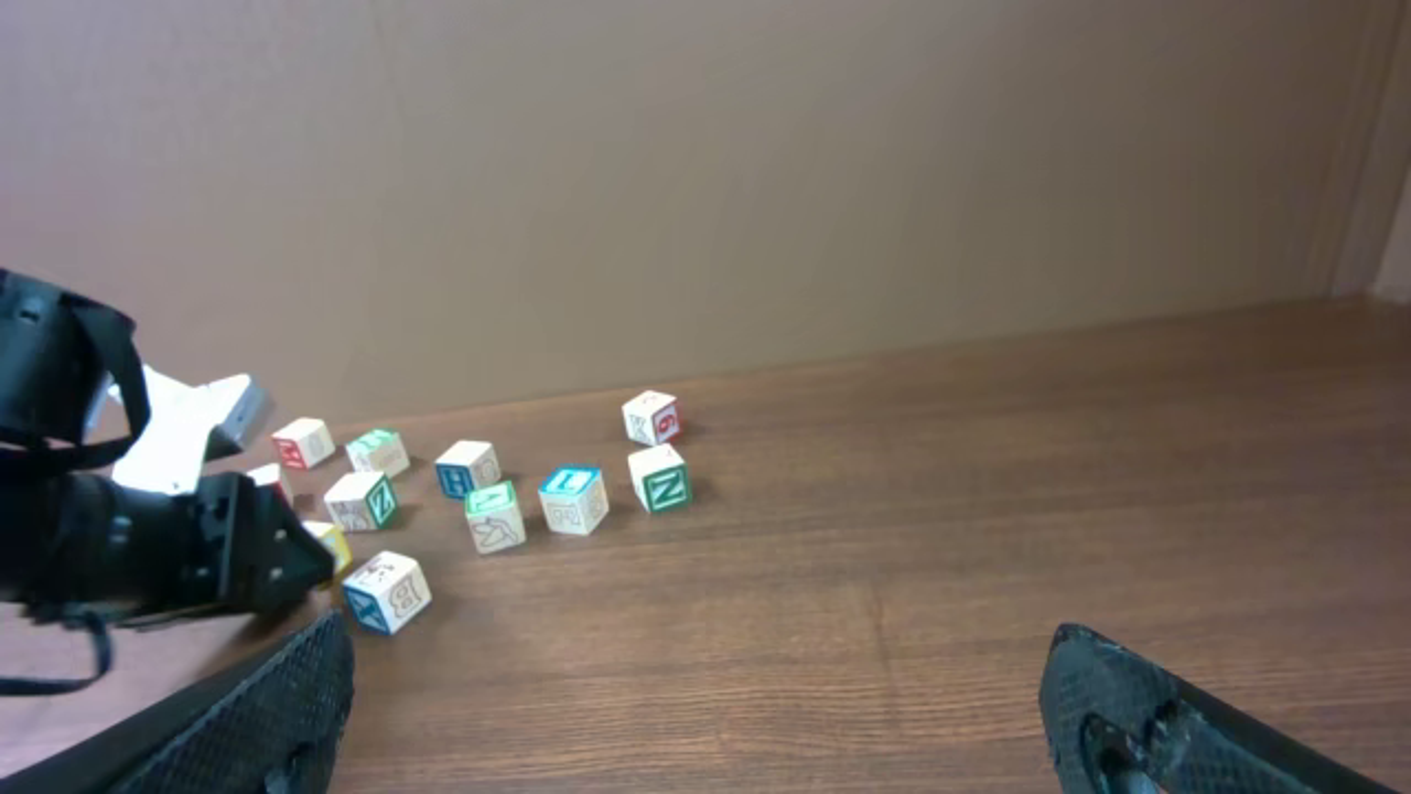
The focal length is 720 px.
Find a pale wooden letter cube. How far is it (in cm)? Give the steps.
Location: (492, 506)
Edge pixels: (486, 489), (503, 548)
Apparent size = sqrt((503 - 486)^2 + (548 - 489)^2) = 61 px
Actual size: about 3.8 cm
Depth = focal length * actual size / apparent size = 720 * 3.8 / 61 = 44.9 cm
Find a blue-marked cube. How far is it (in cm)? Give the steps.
Location: (468, 466)
Edge pixels: (440, 480), (495, 452)
Apparent size = sqrt((495 - 440)^2 + (480 - 452)^2) = 62 px
Actual size: about 4.2 cm
Depth = focal length * actual size / apparent size = 720 * 4.2 / 62 = 48.8 cm
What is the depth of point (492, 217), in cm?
58.2
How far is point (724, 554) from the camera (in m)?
0.407
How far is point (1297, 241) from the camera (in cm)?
58.3
